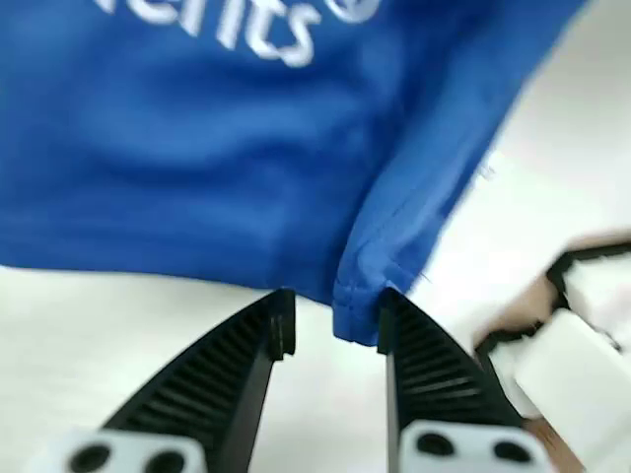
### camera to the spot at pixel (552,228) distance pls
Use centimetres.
approx. 20.4 cm

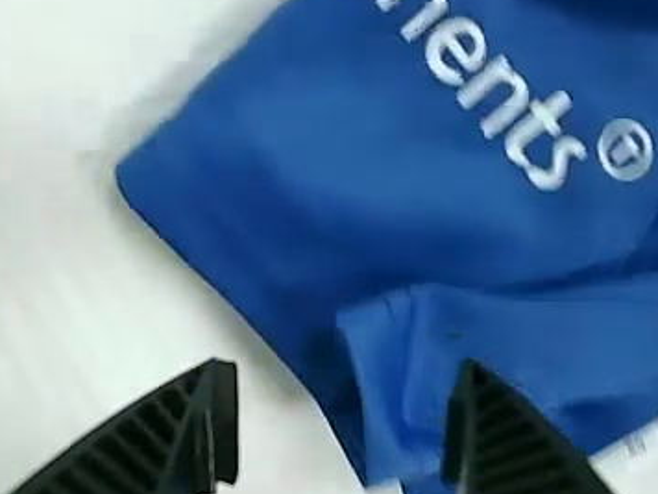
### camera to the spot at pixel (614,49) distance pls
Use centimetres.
approx. 21.0 cm

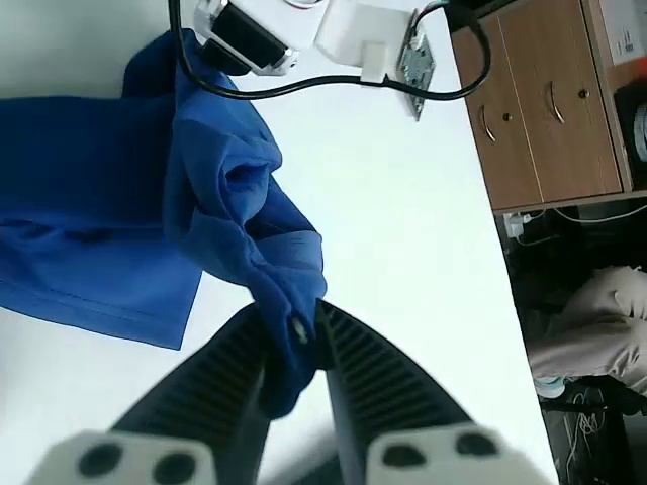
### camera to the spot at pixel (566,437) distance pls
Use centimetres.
approx. 182.4 cm

